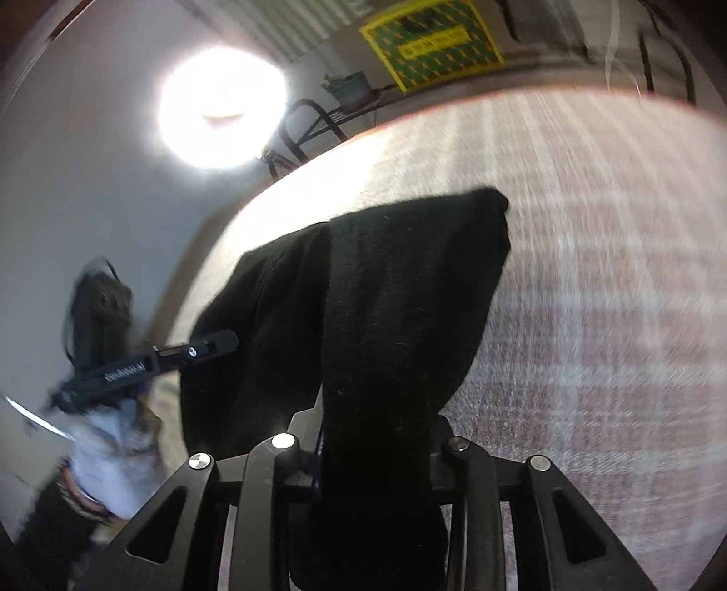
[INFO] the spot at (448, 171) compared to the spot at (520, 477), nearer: the spot at (520, 477)
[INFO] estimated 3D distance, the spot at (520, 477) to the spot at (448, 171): 255 millimeters
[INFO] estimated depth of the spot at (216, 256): 491 millimeters
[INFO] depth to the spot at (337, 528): 67 millimeters
